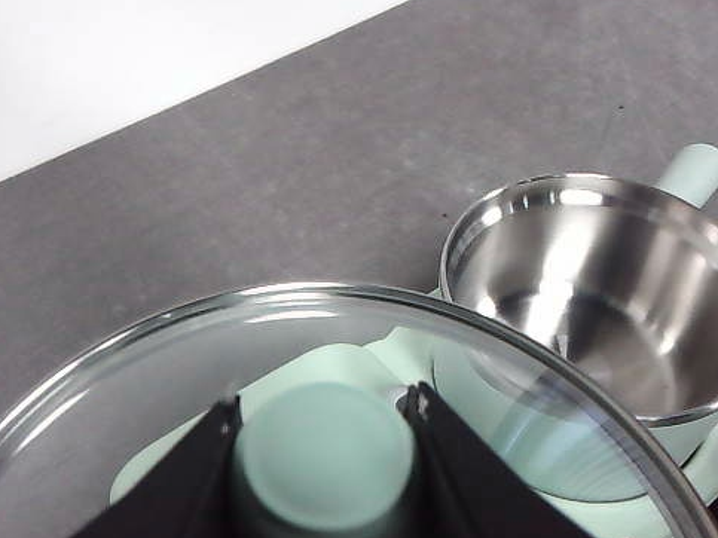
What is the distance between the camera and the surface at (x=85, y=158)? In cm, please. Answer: Somewhere near 63.0 centimeters.
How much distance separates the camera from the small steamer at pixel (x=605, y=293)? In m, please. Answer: It's 0.414 meters away.
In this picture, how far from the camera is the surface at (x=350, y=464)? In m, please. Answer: Estimated at 0.082 meters.
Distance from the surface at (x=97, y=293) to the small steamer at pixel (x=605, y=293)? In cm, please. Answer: Approximately 37.2 centimeters.
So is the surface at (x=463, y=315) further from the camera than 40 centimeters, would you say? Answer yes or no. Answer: no
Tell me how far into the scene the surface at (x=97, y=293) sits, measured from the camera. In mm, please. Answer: 527 millimeters or so.
